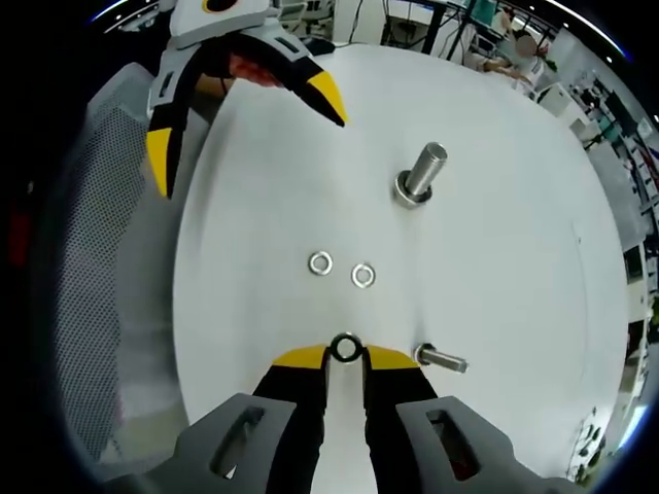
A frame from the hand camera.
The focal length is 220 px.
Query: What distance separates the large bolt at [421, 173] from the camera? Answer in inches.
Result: 6.1 inches
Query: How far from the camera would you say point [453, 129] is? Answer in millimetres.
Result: 237 millimetres
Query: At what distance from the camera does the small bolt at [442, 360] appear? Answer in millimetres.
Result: 120 millimetres
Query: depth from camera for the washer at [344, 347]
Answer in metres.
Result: 0.130 metres
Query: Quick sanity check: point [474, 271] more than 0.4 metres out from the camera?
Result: No
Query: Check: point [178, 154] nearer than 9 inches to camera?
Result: Yes
